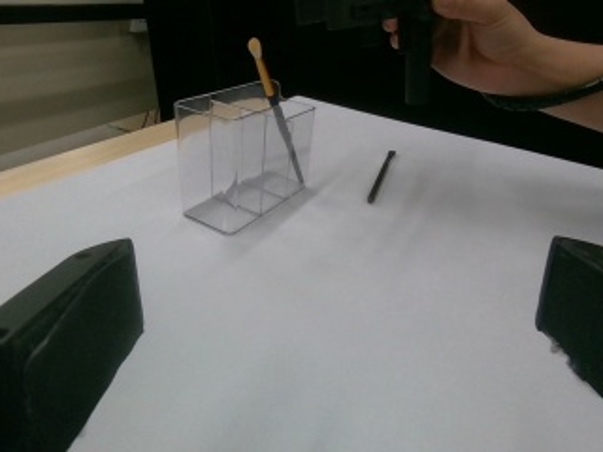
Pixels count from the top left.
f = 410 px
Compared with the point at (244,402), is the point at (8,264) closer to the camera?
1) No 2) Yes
1
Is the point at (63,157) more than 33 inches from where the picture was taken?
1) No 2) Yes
1
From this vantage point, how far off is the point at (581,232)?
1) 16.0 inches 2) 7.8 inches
1
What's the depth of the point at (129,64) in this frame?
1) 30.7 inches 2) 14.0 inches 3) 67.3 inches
3
